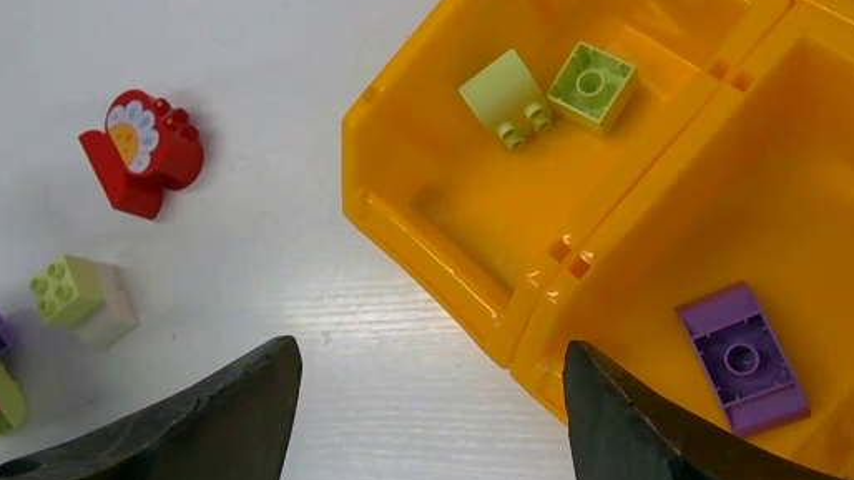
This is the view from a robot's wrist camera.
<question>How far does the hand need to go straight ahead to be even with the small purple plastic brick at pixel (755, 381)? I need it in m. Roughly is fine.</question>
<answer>Moving straight along its axis, the tool tip reaches the level of the small purple plastic brick at pixel (755, 381) after 0.05 m.</answer>
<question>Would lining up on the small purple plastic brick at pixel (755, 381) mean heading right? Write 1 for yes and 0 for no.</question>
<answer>1</answer>
